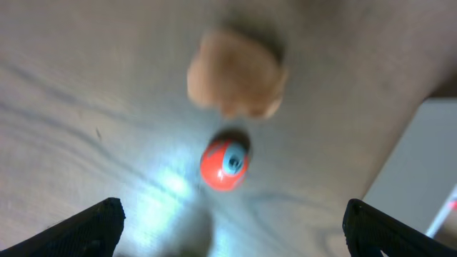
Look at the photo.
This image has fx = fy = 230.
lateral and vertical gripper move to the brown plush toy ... 0.007 metres right / 0.022 metres up
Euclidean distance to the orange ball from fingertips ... 0.162 metres
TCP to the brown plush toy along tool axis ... 0.143 metres
